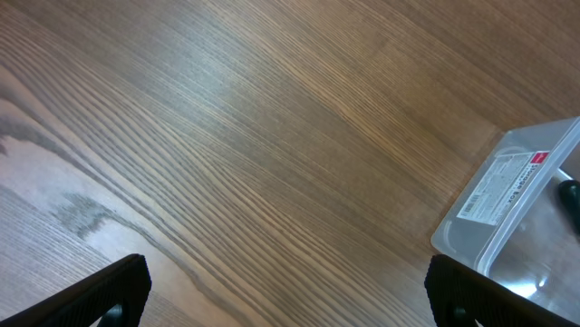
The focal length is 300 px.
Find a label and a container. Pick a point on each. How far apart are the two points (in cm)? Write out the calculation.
Label: at (494, 195), depth ≈ 26.5 cm
Container: at (506, 232), depth ≈ 22.2 cm
Offset across the image ≈ 3.2 cm
Depth offset = 26.5 - 22.2 = 4.3 cm
Distance = √(offset across the image² + depth offset²) = √(3.2² + 4.3²) = 5.4 cm
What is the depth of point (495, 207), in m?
0.25
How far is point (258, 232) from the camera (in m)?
0.32
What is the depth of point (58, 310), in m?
0.06
